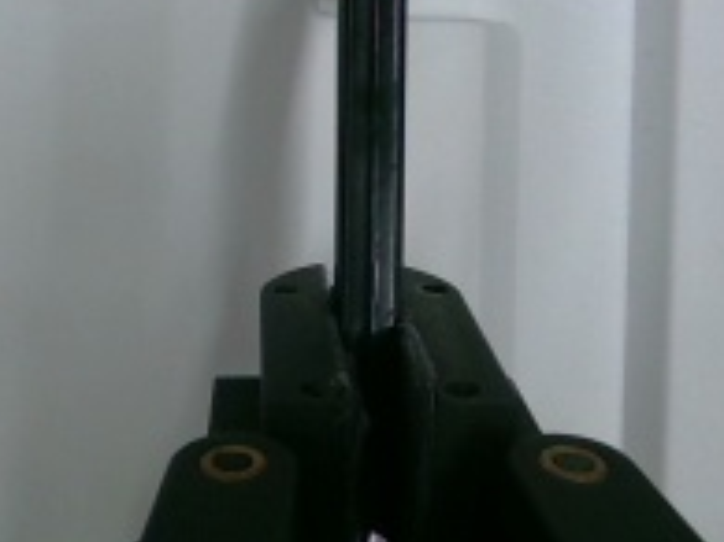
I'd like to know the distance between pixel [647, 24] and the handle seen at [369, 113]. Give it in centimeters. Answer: Estimated: 9.2 cm.
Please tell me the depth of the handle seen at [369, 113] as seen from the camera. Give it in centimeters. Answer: About 8.8 cm.
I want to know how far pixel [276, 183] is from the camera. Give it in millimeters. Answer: Close to 151 mm.
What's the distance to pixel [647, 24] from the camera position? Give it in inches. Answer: About 6.2 in.
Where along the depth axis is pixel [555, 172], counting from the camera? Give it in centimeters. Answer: Pixel [555, 172] sits about 15.9 cm away.
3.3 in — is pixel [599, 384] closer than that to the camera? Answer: no
